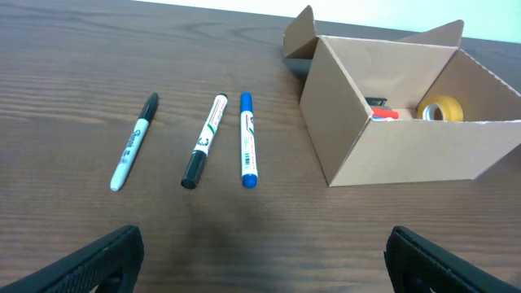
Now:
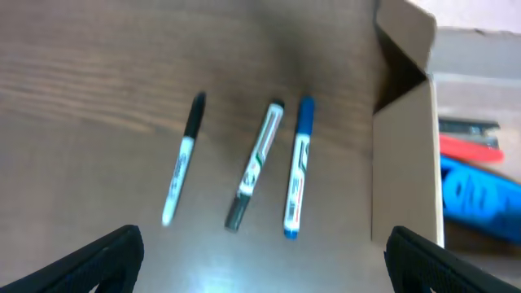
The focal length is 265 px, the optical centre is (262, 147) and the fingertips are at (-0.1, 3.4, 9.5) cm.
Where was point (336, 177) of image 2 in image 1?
[281, 142]
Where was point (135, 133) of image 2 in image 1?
[87, 124]
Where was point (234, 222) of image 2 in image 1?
[194, 174]
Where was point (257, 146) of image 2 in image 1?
[208, 119]
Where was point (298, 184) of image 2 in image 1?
[249, 141]
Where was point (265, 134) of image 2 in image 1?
[213, 111]
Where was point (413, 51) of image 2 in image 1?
[305, 36]
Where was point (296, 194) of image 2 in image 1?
[249, 147]
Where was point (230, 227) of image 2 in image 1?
[190, 178]
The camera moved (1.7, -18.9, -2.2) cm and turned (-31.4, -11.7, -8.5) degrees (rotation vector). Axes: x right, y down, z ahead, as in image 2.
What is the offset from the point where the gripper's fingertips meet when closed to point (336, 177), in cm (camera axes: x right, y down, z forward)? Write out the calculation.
Same point in image 1: (281, 142)
Lens distortion: small
Corrected for the turn = (281, 142) rotated by (31.4, 11.7, 8.5) degrees = (361, -17)
Shift in y = -17 - 177 = -194 px
Pixels from centre = -17 - 147 = -164 px
Depth = (focal length * move down - pixels from centre * move ahead) / shift = (265 * (-18.9) - (-164) * (-2.2)) / (-194) = (-5008.5 - 360.8) / (-194) = -5369.3 / (-194) = 27.7 cm
Right of the camera = (x - centre x) * depth / focal length = (336 - 262) * 27.7 / 265 = 7.7 cm
Down from the camera = (y - centre y) * depth / focal length = (177 - 147) * 27.7 / 265 = 3.1 cm
From the fingertips = (right, down, depth) - fingertips = (7.7, 3.1, 27.7) - (-0.1, 3.4, 9.5) = (7.8, -0.3, 18.2) cm
Between the fingers? no
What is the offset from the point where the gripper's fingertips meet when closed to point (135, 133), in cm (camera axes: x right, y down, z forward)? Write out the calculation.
Same point in image 1: (87, 124)
Lens distortion: small
Corrected for the turn = (87, 124) rotated by (31.4, 11.7, 8.5) degrees = (142, -62)
Shift in y = -62 - 133 = -195 px
Pixels from centre = -62 - 147 = -209 px
Depth = (focal length * move down - pixels from centre * move ahead) / shift = (265 * (-18.9) - (-209) * (-2.2)) / (-195) = (-5008.5 - 459.8) / (-195) = -5468.3 / (-195) = 28.0 cm
Right of the camera = (x - centre x) * depth / focal length = (135 - 262) * 28.0 / 265 = -13.4 cm
Down from the camera = (y - centre y) * depth / focal length = (133 - 147) * 28.0 / 265 = -1.5 cm
From the fingertips = (right, down, depth) - fingertips = (-13.4, -1.5, 28.0) - (-0.1, 3.4, 9.5) = (-13.3, -4.9, 18.5) cm
Between the fingers? no
